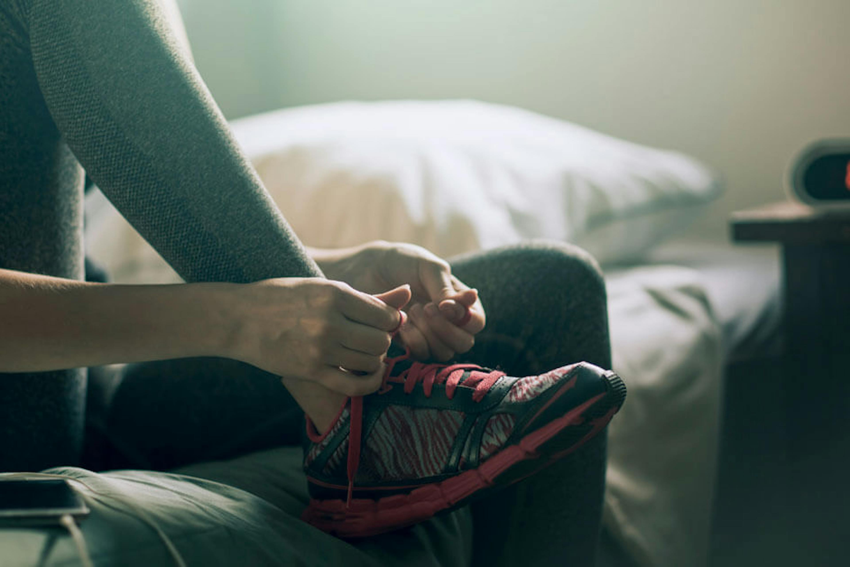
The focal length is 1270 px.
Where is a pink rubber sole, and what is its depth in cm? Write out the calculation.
Position in the image: (452, 487)
Edges: (322, 530), (621, 403)
Size in pixels = √((621 − 322)² + (530 − 403)²) = 325 px
Physical size ≈ 23.3 cm
Distance = focal length × physical size ÷ size in pixels = 1270 × 23.3 ÷ 325 = 91.0 cm
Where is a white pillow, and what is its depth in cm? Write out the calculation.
Position in the image: (444, 181)
Edges: (91, 198), (716, 181)
Size in pixels = √((716 − 91)² + (198 − 181)²) = 625 px
Physical size ≈ 75.9 cm
Distance = focal length × physical size ÷ size in pixels = 1270 × 75.9 ÷ 625 = 154.2 cm
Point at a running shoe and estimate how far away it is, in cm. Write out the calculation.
Position in the image: (445, 440)
Edges: (310, 484), (621, 384)
Size in pixels = √((621 − 310)² + (484 − 384)²) = 327 px
Physical size ≈ 23.8 cm
Distance = focal length × physical size ÷ size in pixels = 1270 × 23.8 ÷ 327 = 92.4 cm
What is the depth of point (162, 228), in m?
0.94
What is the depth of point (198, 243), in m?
0.94
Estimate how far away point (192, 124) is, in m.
0.92
